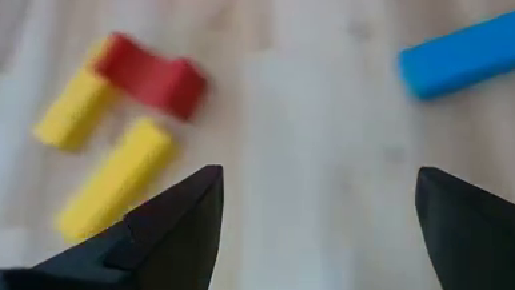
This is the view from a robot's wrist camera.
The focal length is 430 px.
**Question:** How wide does the red block at pixel 163,83 measure?
**Answer:** 29 mm

**Question:** real length of the red block at pixel 163,83?
**Answer:** 64 mm

**Question:** What depth would a depth sensor at the camera report for the red block at pixel 163,83?
**Answer:** 251 mm

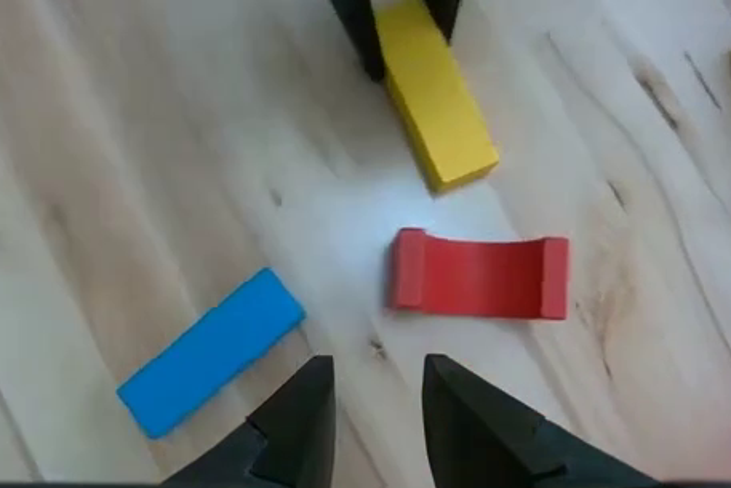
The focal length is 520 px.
**Question:** How wide does the red arched block at pixel 467,279 measure?
**Answer:** 28 mm

**Question:** real length of the red arched block at pixel 467,279?
**Answer:** 62 mm

**Question:** What depth would a depth sensor at the camera report for the red arched block at pixel 467,279?
**Answer:** 202 mm

